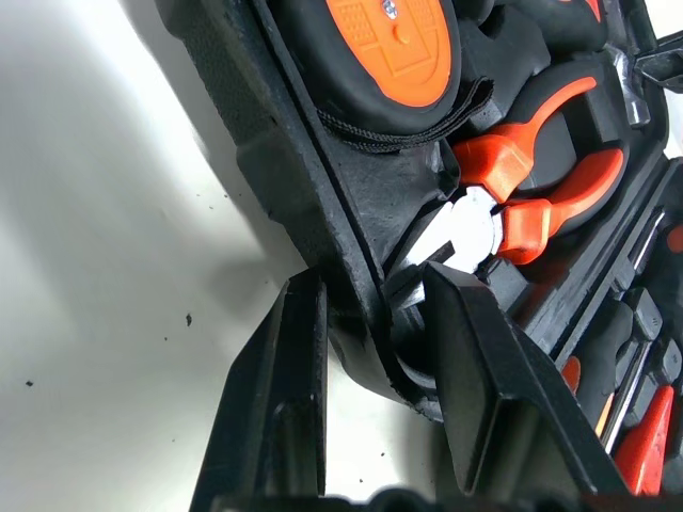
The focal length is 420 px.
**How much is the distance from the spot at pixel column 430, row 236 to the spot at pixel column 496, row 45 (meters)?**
0.066

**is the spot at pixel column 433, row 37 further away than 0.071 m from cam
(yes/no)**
Yes.

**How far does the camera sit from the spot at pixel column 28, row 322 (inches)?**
3.0

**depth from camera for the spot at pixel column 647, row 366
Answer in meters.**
0.165

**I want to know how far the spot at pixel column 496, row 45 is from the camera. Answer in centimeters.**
12.4

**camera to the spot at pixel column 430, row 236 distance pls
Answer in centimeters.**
10.3

